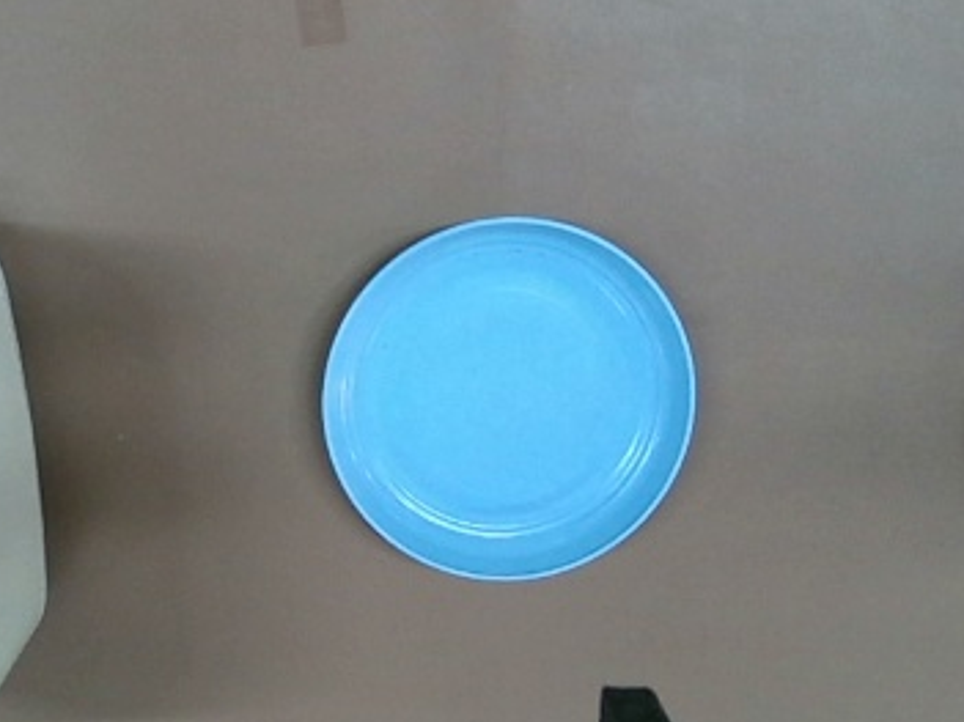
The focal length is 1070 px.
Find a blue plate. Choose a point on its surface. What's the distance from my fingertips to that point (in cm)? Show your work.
Where the fingertips would meet: pixel (293, 716), depth: about 16.4 cm
Blue plate: pixel (506, 399), depth: about 57.9 cm
Forward = object depth - fingertip depth = 57.9 - 16.4 = 41.5 cm
Right of the fingertips: about 9.0 cm
Down from the fingertips: about -1.6 cm
Distance = sqrt(forward^2 + right^2 + down^2) = sqrt(41.5^2 + 9.0^2 + (-1.6)^2) = 42.5 cm
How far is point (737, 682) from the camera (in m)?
0.619
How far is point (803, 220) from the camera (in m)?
0.576
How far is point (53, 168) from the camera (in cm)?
56.0
